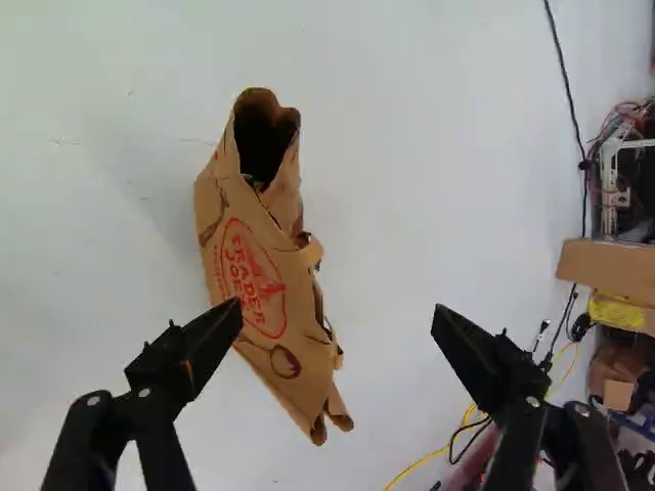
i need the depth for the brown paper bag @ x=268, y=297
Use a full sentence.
The brown paper bag @ x=268, y=297 is at a depth of 32.5 cm.

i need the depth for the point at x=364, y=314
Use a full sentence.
The point at x=364, y=314 is at a depth of 71.1 cm.

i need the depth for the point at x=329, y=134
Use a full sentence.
The point at x=329, y=134 is at a depth of 54.6 cm.

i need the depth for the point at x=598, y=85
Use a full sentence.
The point at x=598, y=85 is at a depth of 101.8 cm.

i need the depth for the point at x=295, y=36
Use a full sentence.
The point at x=295, y=36 is at a depth of 47.4 cm.

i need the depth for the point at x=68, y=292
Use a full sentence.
The point at x=68, y=292 is at a depth of 40.7 cm.

